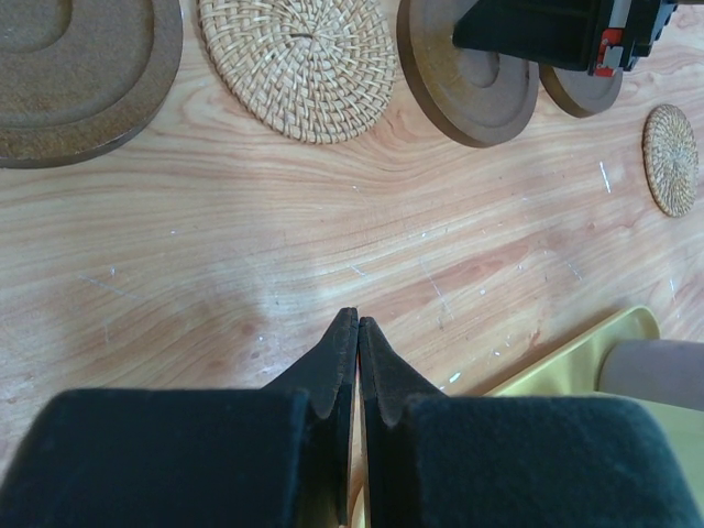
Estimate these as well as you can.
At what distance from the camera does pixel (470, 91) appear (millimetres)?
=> About 248 millimetres.
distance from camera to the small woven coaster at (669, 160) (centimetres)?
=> About 39.9 centimetres.
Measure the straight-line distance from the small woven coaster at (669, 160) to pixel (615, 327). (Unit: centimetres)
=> About 18.7 centimetres.
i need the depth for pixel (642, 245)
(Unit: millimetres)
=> About 373 millimetres.
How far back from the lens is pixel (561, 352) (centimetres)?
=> About 28.0 centimetres.
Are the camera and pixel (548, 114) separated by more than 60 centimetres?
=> No.
